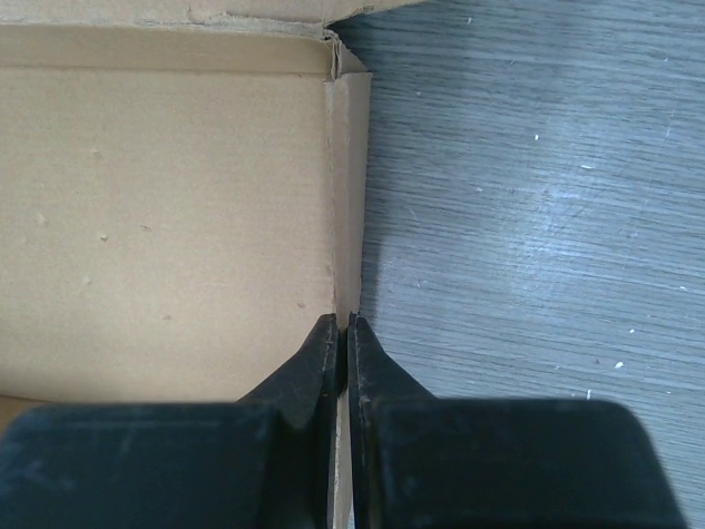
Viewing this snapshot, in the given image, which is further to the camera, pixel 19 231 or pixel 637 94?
pixel 19 231

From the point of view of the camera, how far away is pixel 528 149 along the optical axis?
160mm

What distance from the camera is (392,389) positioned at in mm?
83

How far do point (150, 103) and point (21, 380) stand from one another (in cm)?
18.6

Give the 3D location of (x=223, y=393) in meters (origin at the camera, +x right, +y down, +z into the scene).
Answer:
(-0.067, 0.067, 0.226)

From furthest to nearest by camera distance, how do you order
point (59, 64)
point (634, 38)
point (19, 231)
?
point (19, 231), point (59, 64), point (634, 38)

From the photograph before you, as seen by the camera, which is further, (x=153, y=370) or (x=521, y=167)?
(x=153, y=370)

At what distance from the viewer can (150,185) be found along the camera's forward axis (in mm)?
183

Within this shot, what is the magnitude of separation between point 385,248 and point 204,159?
3.23 inches

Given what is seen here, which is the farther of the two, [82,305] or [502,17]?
[82,305]

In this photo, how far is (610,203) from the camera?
164 millimetres

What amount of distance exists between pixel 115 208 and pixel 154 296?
0.146 ft

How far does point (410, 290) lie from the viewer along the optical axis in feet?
0.63

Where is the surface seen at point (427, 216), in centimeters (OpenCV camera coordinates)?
(3.0, -1.9, 17.7)

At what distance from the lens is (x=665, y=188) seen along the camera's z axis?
159mm

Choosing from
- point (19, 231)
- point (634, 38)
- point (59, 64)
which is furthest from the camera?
point (19, 231)

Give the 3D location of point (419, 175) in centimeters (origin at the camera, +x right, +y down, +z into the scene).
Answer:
(2.6, -3.4, 17.0)

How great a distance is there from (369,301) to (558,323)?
8.2 centimetres

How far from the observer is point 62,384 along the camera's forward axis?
9.45 inches

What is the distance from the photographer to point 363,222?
0.18 metres

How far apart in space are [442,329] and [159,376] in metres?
0.15

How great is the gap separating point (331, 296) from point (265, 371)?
56 mm

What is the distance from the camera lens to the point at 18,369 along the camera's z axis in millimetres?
240
